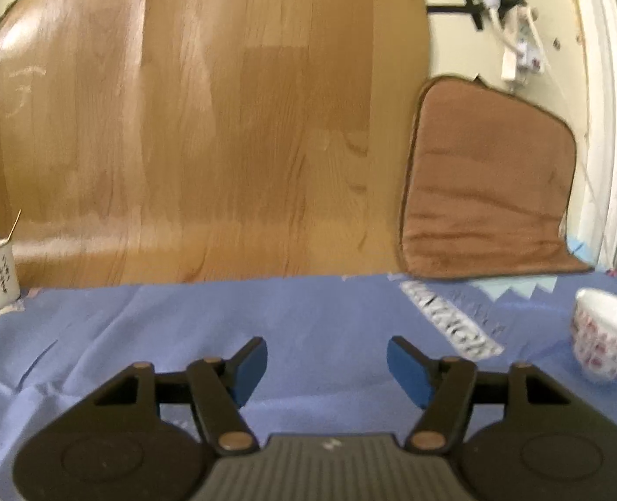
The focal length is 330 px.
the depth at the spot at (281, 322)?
The depth is 29.3 cm.
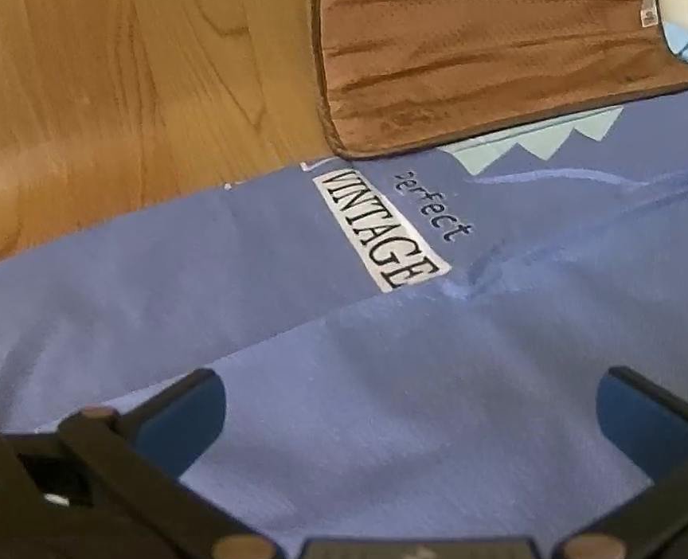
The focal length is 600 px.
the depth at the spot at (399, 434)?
The depth is 20.9 cm.
